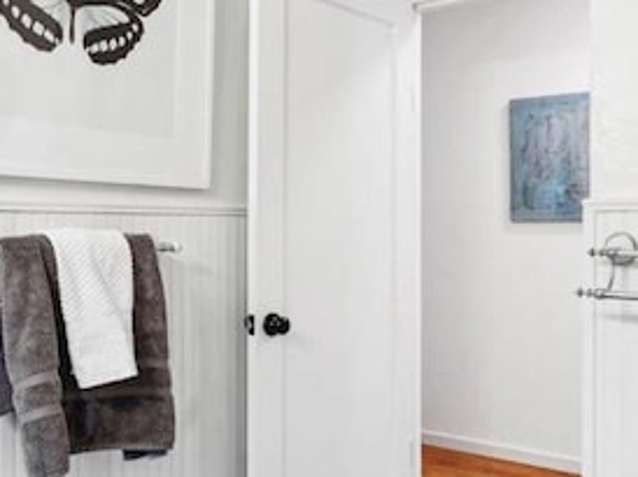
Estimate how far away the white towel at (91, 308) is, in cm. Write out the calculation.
Endpoints: (84, 228), (115, 383)
True size ≈ 33.5 cm
Size in the image = √((115 - 84)² + (383 - 228)²) = 158 px
Focal length ≈ 710 px
Depth = focal length × true size / size in the image = 710 × 33.5 / 158 = 150.5 cm
